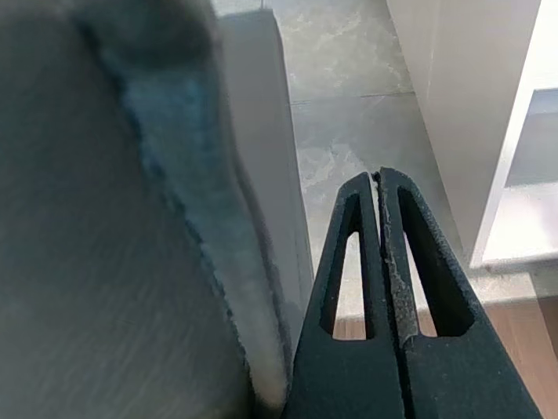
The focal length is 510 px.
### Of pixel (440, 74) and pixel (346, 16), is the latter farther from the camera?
Yes

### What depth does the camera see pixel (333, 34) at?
1.49 m

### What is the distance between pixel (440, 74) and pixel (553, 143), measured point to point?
0.28 m

